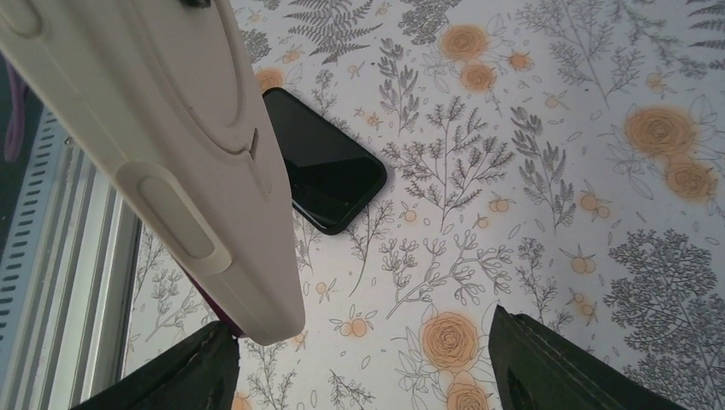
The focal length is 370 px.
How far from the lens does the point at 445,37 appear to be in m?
0.34

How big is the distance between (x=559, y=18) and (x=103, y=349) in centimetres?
48.7

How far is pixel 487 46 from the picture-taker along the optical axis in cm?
32.8

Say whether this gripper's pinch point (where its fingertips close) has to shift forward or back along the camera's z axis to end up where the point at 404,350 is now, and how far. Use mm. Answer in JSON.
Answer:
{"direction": "forward", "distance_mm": 163}

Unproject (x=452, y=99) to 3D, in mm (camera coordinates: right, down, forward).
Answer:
(77, -94, 317)

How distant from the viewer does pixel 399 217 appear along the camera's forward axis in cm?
29.2

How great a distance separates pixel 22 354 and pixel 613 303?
0.47 m

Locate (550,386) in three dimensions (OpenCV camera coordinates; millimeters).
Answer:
(37, 35, 72)

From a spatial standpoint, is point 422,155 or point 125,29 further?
point 422,155

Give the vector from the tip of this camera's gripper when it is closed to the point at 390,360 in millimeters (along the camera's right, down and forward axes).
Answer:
(17, 74, 163)

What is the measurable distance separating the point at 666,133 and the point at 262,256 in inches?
12.48

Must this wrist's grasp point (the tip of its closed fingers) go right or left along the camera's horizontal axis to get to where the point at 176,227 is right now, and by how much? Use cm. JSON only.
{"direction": "left", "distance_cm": 3.5}

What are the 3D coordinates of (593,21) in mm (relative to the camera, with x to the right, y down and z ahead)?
(198, -161, 313)

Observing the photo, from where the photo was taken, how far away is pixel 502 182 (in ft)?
0.93

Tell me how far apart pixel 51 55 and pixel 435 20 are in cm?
36.1

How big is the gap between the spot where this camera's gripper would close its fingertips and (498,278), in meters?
0.19

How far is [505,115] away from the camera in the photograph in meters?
0.30

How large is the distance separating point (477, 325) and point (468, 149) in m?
0.14

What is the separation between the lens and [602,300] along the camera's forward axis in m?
0.24

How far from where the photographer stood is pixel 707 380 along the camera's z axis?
21.8 cm

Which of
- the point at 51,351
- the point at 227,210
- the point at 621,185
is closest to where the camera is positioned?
the point at 227,210

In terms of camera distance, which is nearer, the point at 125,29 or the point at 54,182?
the point at 125,29

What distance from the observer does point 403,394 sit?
25.0 cm

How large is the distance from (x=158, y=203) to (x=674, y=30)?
0.40m

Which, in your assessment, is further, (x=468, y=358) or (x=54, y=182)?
(x=54, y=182)

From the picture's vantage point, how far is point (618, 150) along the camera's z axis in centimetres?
27.3

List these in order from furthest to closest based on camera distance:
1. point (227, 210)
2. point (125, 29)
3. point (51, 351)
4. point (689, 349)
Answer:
point (51, 351), point (689, 349), point (227, 210), point (125, 29)
